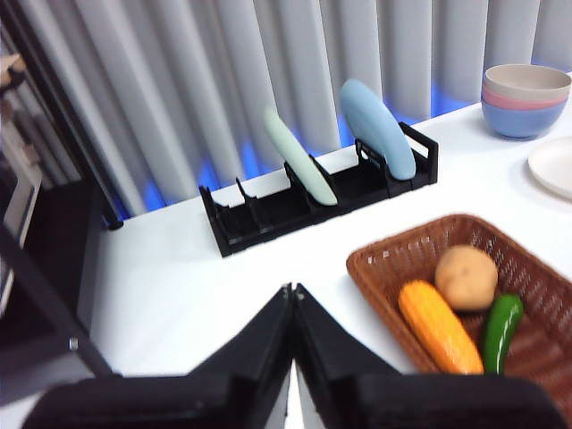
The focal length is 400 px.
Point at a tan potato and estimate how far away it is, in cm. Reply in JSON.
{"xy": [466, 273], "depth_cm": 44.9}
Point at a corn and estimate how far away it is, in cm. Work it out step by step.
Position in the image: (430, 316)
Endpoints: (421, 342), (458, 319)
Size in the image = √((458 − 421)² + (342 − 319)²) = 44 px
Physical size ≈ 4.6 cm
Depth = focal length × physical size / size in the image = 400 × 4.6 / 44 = 41.8 cm
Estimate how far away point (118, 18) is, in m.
0.64
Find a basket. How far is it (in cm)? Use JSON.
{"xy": [382, 265], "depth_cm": 52.8}
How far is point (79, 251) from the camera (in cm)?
54.8
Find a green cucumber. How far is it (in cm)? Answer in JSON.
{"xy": [507, 310], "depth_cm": 43.0}
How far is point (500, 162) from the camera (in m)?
0.74
